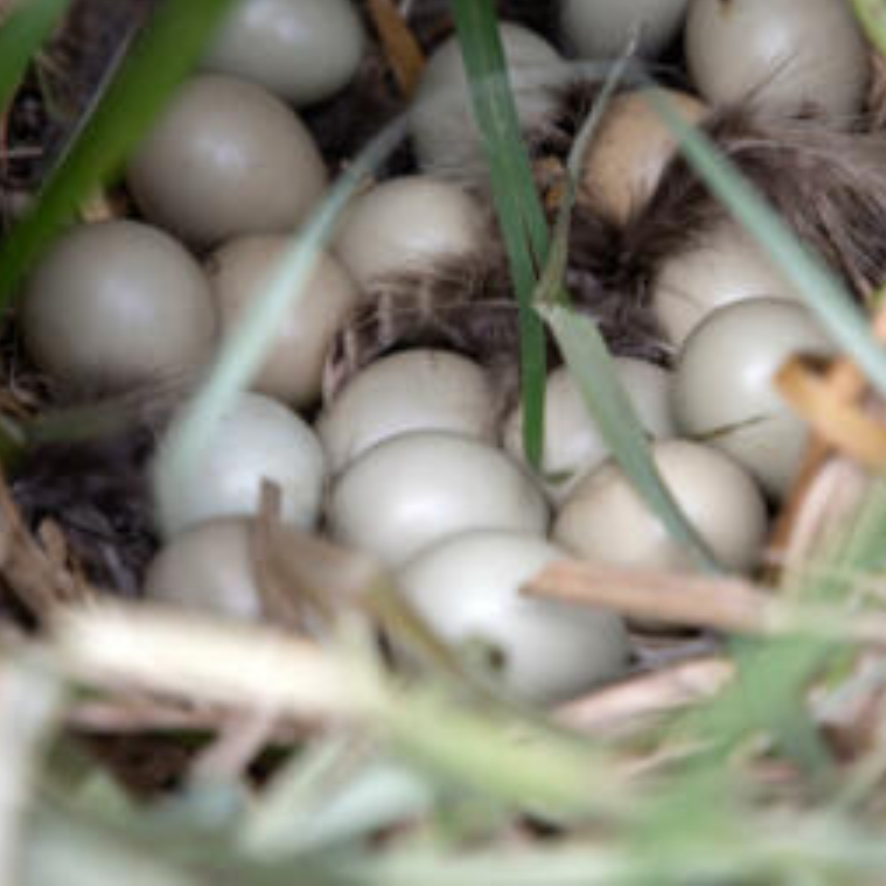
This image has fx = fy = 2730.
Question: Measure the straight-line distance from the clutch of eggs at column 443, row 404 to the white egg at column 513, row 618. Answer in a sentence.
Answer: Measured point to point, the clutch of eggs at column 443, row 404 and the white egg at column 513, row 618 are 3.2 inches apart.

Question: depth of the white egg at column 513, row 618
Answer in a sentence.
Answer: In this image, the depth of the white egg at column 513, row 618 is roughly 18.4 inches.

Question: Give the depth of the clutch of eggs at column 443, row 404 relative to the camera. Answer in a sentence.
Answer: In camera coordinates, the clutch of eggs at column 443, row 404 has a depth of 21.3 inches.

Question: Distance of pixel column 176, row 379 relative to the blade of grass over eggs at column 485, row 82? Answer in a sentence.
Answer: From the blade of grass over eggs at column 485, row 82 to pixel column 176, row 379 it is 3.3 inches.

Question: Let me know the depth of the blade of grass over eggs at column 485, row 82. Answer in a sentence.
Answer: The depth at the blade of grass over eggs at column 485, row 82 is 21.1 inches.

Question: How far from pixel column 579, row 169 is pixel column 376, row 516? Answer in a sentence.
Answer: Going straight from pixel column 376, row 516 to pixel column 579, row 169 covers 4.2 inches.

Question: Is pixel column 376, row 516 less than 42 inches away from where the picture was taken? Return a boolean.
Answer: true

